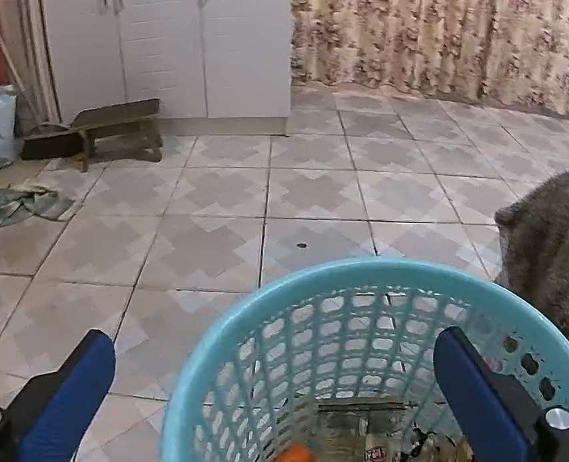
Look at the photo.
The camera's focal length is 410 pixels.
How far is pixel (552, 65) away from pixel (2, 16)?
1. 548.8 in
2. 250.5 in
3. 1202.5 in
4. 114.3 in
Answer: 4. 114.3 in
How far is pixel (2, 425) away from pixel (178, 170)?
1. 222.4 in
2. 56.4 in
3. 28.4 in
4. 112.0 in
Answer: 2. 56.4 in
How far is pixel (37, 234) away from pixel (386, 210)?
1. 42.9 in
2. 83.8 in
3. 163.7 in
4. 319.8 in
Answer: 1. 42.9 in
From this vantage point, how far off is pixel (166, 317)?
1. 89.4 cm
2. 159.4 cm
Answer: 1. 89.4 cm
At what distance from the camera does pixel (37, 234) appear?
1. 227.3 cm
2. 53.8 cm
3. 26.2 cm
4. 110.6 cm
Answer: 4. 110.6 cm
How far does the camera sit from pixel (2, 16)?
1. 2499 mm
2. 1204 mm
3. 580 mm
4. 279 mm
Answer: 2. 1204 mm
